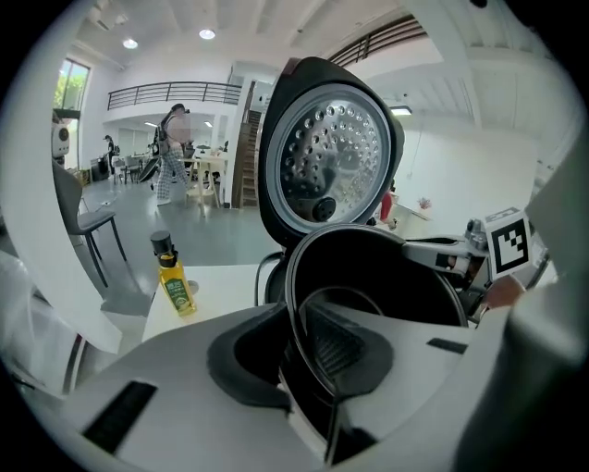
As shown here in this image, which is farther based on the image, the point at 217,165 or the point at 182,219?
the point at 217,165

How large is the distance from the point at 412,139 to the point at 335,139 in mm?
3056

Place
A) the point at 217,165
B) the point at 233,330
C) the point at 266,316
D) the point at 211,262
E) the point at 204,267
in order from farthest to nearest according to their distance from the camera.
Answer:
the point at 217,165, the point at 211,262, the point at 204,267, the point at 266,316, the point at 233,330

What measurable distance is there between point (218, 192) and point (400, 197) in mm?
3192

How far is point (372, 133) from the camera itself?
0.570 ft

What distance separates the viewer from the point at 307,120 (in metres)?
0.134

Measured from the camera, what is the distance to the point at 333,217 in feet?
0.835

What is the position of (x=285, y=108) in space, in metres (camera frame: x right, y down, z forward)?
(-0.010, -0.128, 0.111)

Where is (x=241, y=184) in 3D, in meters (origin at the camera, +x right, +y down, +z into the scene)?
(-0.829, -0.807, 2.047)

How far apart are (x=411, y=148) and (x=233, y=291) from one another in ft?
10.484

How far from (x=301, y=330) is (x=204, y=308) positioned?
1.012 feet

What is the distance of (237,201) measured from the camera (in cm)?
211.6

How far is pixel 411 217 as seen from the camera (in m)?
1.665

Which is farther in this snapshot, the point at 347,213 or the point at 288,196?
the point at 347,213

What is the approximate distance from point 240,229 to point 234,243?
0.326m

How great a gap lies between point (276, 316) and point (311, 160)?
0.180 meters

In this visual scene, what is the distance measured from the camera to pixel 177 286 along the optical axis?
0.695ft

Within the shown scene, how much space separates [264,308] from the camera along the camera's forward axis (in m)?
0.094

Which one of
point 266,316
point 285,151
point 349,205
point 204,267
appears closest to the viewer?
point 266,316

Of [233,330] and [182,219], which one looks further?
[182,219]

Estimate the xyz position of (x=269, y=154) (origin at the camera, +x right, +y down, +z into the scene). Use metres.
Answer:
(-0.027, -0.089, 0.137)

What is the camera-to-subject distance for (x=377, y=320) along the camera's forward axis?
67mm

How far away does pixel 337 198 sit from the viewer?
233mm
